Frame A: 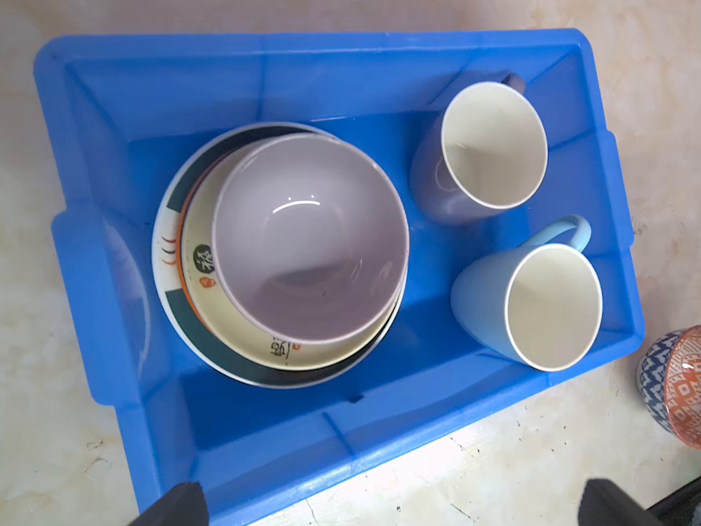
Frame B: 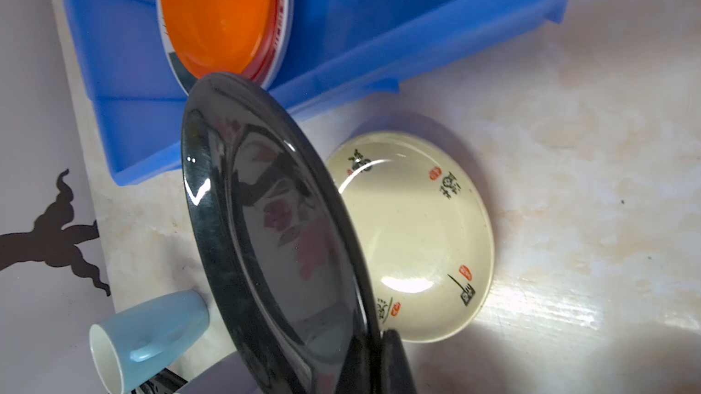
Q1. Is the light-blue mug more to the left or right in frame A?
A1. Right.

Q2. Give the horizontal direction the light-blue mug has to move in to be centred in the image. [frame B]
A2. Right.

